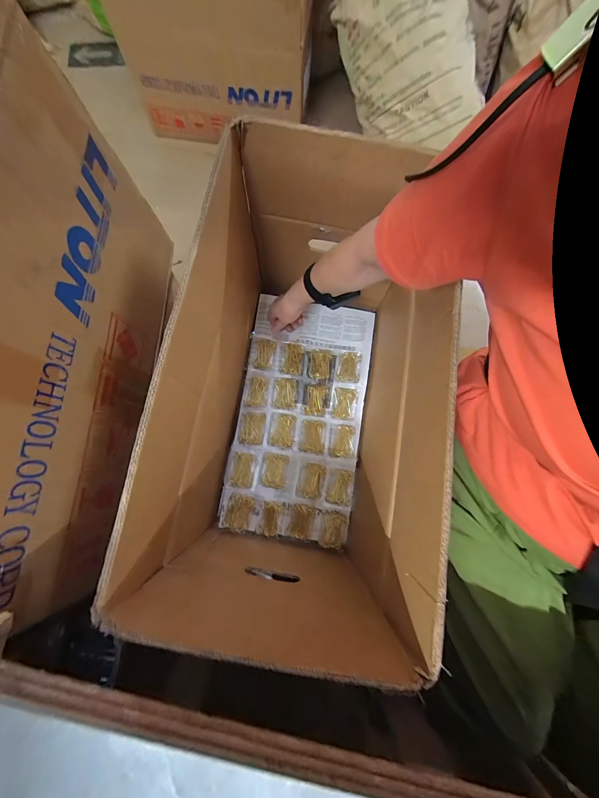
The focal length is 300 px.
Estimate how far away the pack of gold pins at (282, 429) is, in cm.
68.2
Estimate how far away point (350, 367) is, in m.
0.692
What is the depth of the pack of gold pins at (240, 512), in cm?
64.6
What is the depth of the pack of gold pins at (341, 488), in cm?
65.0
